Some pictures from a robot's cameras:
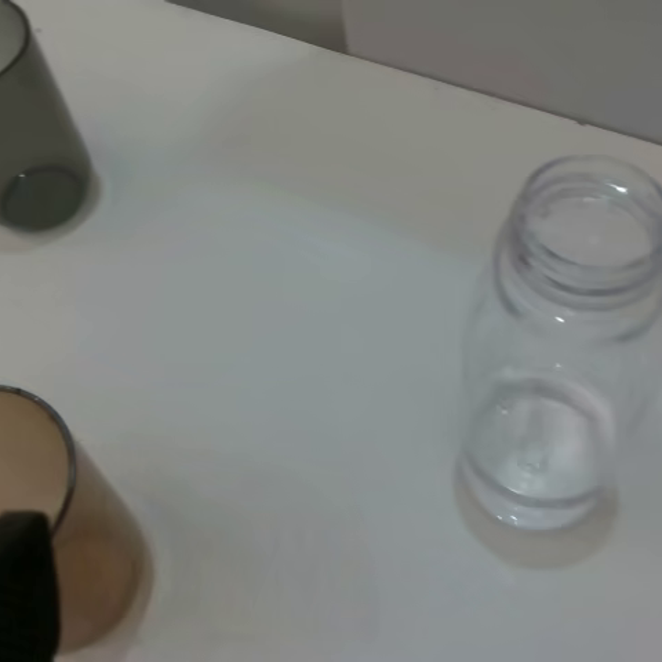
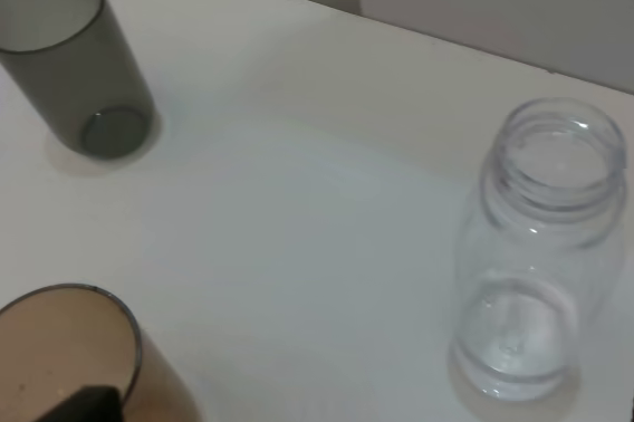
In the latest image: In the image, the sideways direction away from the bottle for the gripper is left.
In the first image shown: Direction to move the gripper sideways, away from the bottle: left.
